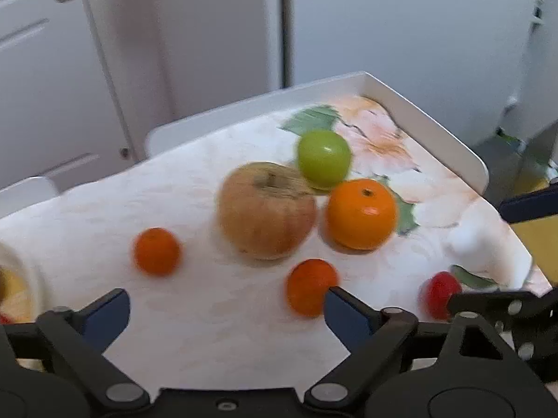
Which way would you flick the pale peeled-looking fruit @ column 266, row 202, left or right from the camera's view, to shrink its gap to the glossy big orange @ column 361, row 208?
right
Which way, right or left in the image, would the pale peeled-looking fruit @ column 266, row 202 be shoved if the glossy big orange @ column 361, row 208 were pushed straight into it?
left
